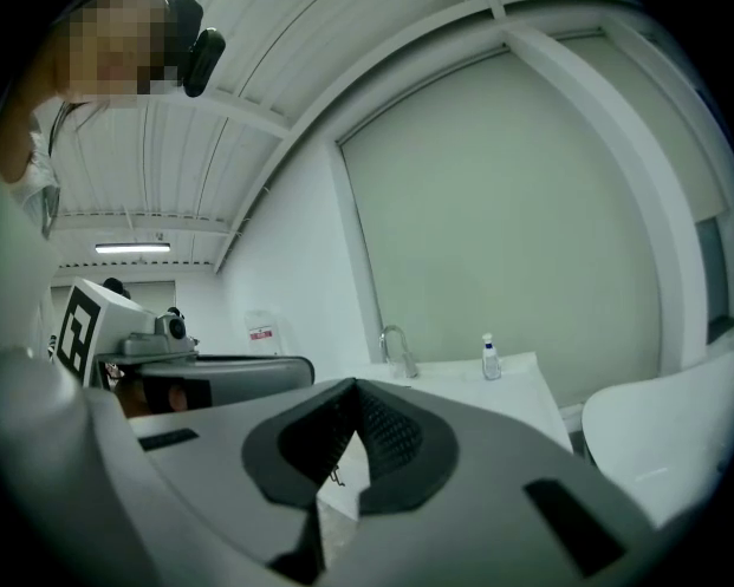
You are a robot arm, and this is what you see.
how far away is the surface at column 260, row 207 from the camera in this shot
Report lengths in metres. Estimated at 1.831 metres.
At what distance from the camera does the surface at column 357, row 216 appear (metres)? The surface at column 357, row 216 sits about 1.144 metres away.
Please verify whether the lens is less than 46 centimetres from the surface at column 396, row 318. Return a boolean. False
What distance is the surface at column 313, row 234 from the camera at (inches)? The surface at column 313, row 234 sits about 47.2 inches away.
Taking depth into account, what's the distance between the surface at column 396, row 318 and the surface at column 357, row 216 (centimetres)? Roughly 70.9 centimetres in a straight line.
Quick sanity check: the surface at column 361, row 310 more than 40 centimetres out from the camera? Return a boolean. True
